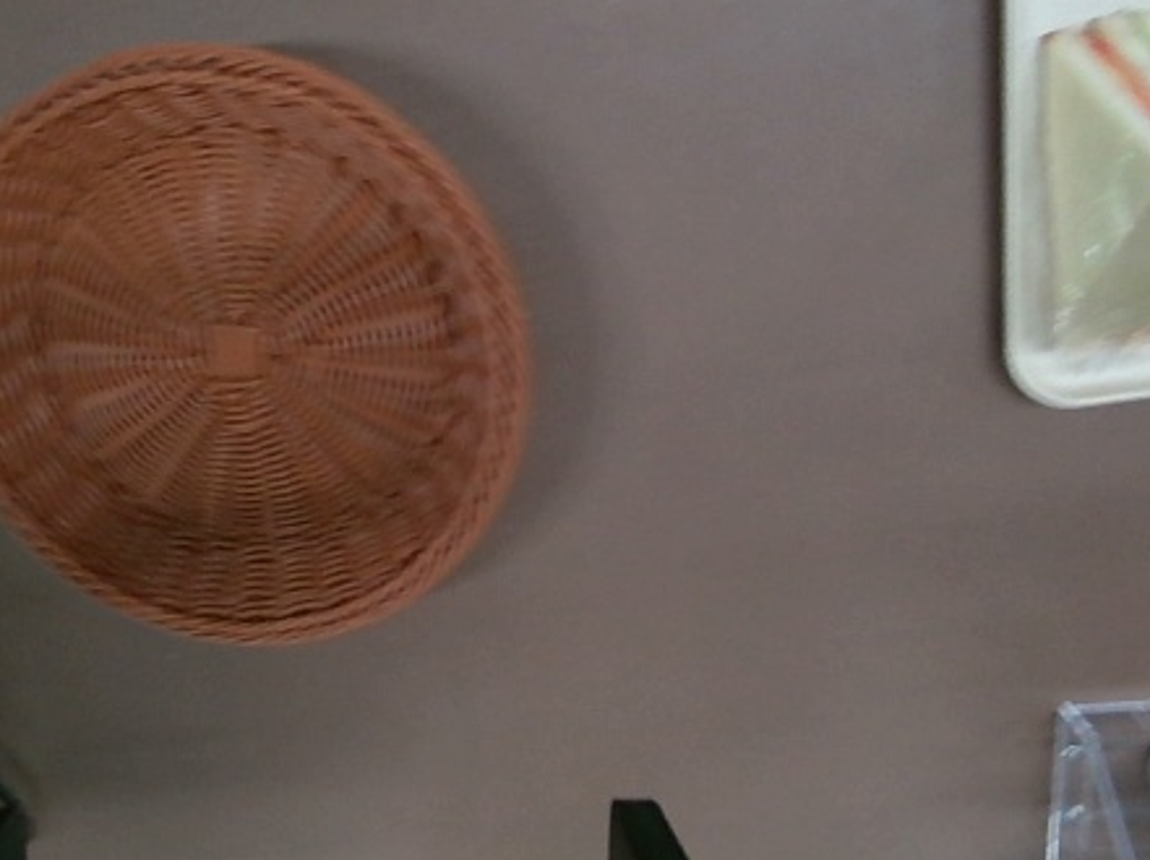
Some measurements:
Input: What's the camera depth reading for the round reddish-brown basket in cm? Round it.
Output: 51cm
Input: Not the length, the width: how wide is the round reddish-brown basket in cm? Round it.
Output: 29cm
